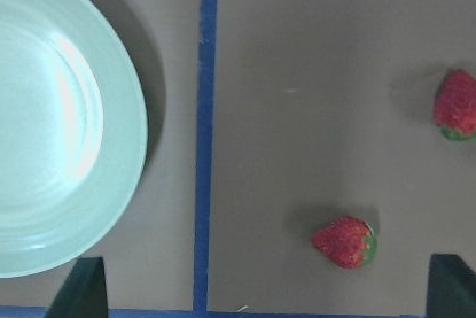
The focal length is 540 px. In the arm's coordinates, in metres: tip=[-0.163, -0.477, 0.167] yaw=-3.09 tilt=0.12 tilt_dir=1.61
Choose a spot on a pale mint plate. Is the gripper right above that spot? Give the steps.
Pale mint plate: at (0, 116)
Going straight down, the gripper lands at: (252, 112)
Offset right in the image: about -0.147 m
Offset up in the image: about 0.002 m
Image right, in the arm's axes = (cos(yaw), sin(yaw)) = (cos(-3.09), sin(-3.09)) = (-0.999, -0.052)
Image up, in the arm's axes = (-sin(yaw), cos(yaw)) = (0.052, -0.999)
Move = offset right * image right + offset up * image up = -0.147 * (-0.999, -0.052) + 0.002 * (0.052, -0.999) = (0.147, 0.006) m
New position = tip + move = (-0.163, -0.477) + (0.147, 0.006) = (-0.016, -0.471) m
Length of the move = sqrt(0.147^2 + 0.006^2) = 0.147 m
Lined up (within 0.02 m)? 0.147 >= 0.02, so no
